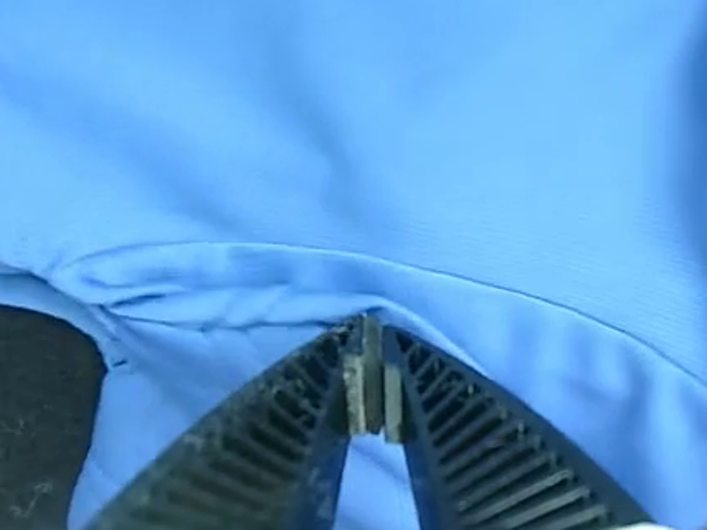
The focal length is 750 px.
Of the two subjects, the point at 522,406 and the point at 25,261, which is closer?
the point at 522,406

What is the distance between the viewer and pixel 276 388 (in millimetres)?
111

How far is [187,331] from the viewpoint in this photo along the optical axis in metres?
0.15

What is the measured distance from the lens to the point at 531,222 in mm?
140

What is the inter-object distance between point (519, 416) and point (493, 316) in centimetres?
4.4

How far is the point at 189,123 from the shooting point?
0.468 feet

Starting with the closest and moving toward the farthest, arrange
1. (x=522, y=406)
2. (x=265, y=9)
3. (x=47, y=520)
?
(x=522, y=406) < (x=265, y=9) < (x=47, y=520)

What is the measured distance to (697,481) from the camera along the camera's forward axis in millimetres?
149

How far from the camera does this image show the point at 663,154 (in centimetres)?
13.6

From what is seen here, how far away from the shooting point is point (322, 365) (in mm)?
118

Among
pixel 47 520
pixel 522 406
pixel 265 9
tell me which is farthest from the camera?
pixel 47 520

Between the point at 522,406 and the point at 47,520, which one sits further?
the point at 47,520

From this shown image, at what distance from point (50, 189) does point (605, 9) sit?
0.11 meters

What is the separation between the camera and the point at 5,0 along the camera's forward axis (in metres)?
0.14

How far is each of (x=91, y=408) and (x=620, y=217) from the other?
121mm

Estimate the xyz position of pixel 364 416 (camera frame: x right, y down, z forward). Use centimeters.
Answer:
(0.2, 2.4, 12.3)

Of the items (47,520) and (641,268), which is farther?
(47,520)

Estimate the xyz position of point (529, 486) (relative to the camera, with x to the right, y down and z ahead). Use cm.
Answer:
(2.1, 2.7, 9.2)

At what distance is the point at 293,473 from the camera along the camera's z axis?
9.6cm

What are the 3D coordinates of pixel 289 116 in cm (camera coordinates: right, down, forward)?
(-1.2, -2.8, 14.1)

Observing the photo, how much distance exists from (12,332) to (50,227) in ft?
0.12

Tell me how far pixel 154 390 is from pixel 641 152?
10.6 cm
